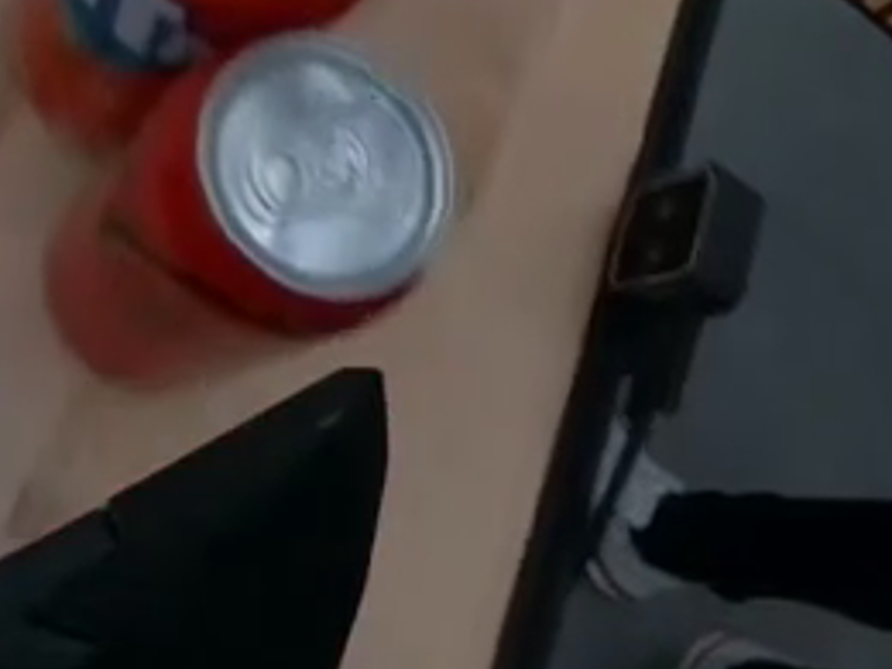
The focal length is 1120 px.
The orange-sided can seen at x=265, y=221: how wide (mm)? Close to 54 millimetres.
